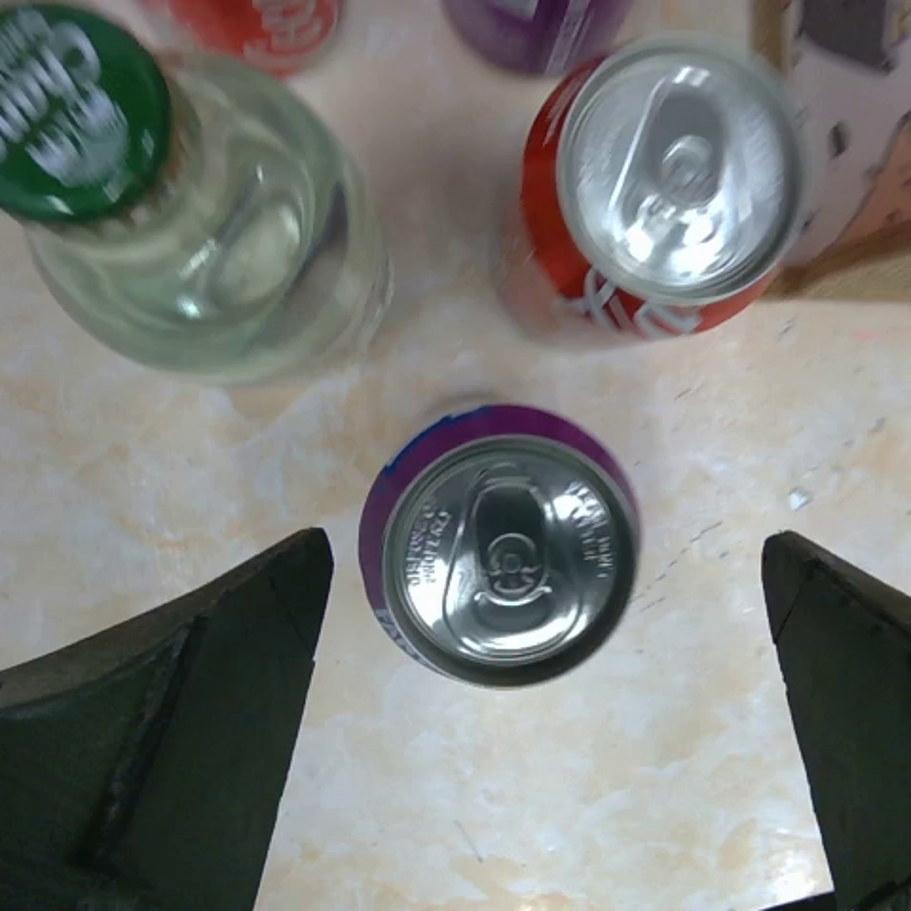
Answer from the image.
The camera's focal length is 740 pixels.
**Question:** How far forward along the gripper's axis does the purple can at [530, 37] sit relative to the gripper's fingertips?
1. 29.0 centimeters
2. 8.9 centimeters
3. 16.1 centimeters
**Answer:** 3.

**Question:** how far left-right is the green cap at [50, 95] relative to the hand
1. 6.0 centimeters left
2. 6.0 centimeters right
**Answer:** 1.

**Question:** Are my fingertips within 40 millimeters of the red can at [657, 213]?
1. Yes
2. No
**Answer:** 2.

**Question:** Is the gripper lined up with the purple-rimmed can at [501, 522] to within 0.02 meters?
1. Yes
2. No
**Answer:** 1.

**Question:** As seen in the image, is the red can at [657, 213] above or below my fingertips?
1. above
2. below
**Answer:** 1.

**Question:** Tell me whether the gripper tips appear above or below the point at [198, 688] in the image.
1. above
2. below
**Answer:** 1.

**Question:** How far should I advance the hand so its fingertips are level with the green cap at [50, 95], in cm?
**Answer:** 0.7 centimeters

